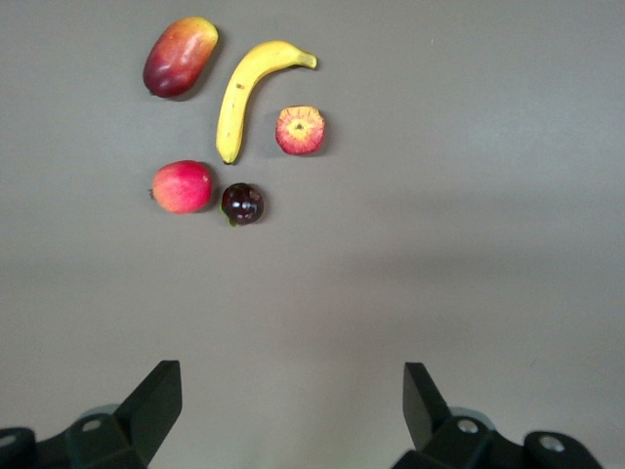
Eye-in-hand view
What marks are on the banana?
It has a few small dark specks on its yellow peel.
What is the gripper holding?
Nothing, it's empty.
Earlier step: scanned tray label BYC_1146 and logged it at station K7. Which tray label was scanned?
BYC_1146
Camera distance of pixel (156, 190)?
51 cm
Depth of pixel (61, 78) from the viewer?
55 cm
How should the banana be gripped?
Grip it gently around the middle so the soft fruit isn't bruised.
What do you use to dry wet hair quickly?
A hair dryer
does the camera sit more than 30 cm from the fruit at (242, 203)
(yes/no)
yes
